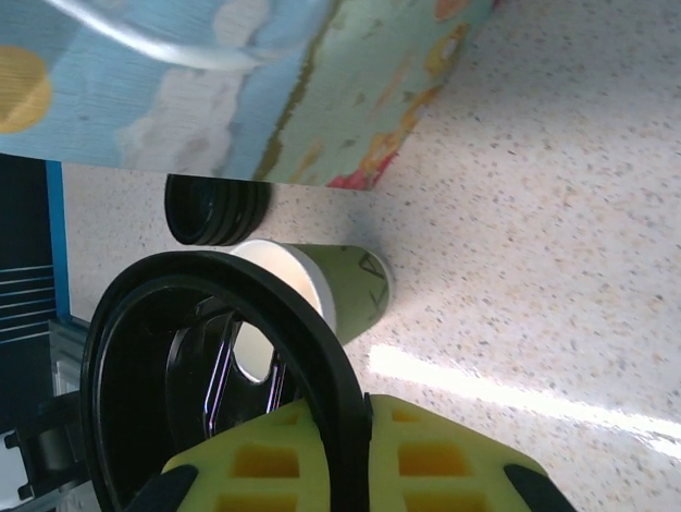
Determine whether the surface at [453, 316] is located at a distance greater than 20 in from the camera. True or false?
False.
Can you tell if the surface at [60, 170] is closer to the camera than the surface at [386, 425]? True or false?
False.
What's the straight distance from the surface at [143, 381] over to the surface at [325, 36]?
distance from the surface at [143, 381] to the surface at [325, 36] is roughly 6.2 in
What's the distance from my viewpoint to the surface at [95, 306]?
The z-distance from the camera to the surface at [95, 306] is 23.7 in.
I need to know: is the surface at [325, 36] over 10 in from the camera? True or false?
False.
Tell me how far into the scene the surface at [143, 381] sits, measured from the camera.
The depth at the surface at [143, 381] is 4.9 in.
Depth of the surface at [54, 278] from the viewer?
In camera coordinates, the surface at [54, 278] has a depth of 27.1 in.
How far are the surface at [386, 425] and the surface at [95, 306] from each other?
From the surface at [386, 425] to the surface at [95, 306] it is 25.1 in.
